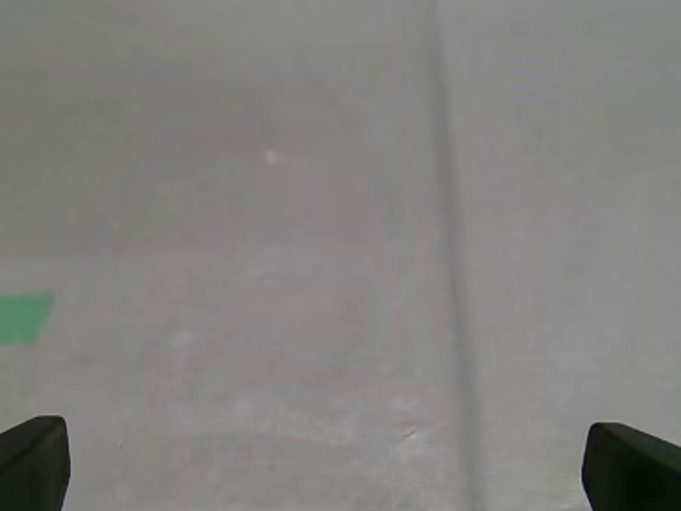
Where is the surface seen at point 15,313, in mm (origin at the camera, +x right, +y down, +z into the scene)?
(-127, 22, 262)

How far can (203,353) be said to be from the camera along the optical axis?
269 millimetres

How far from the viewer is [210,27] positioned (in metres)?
0.30

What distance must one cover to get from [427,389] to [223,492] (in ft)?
0.29

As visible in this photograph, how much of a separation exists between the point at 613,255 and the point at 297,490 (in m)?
0.16

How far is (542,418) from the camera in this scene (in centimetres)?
28.2

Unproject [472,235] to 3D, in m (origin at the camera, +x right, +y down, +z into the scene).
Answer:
(0.053, -0.007, 0.294)

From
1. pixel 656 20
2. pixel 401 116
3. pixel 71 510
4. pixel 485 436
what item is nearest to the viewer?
pixel 71 510

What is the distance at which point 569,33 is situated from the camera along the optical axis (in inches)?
12.52

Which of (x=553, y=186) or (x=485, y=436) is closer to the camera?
(x=485, y=436)

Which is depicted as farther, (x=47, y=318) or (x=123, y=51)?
(x=123, y=51)

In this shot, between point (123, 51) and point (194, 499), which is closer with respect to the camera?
point (194, 499)

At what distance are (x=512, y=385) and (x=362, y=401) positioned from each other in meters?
0.06

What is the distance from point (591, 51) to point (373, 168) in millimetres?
109

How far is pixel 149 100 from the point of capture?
28.8 cm

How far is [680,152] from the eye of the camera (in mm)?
314

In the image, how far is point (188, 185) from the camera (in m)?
0.28

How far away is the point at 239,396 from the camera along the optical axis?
0.27m

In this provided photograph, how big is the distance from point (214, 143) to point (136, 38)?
56 millimetres

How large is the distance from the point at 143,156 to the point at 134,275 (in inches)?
1.94

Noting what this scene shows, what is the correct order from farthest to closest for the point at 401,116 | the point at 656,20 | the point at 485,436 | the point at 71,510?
the point at 656,20, the point at 401,116, the point at 485,436, the point at 71,510

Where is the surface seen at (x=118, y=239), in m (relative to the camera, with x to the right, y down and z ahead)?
(-0.089, -0.007, 0.274)

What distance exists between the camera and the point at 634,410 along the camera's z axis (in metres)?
0.29
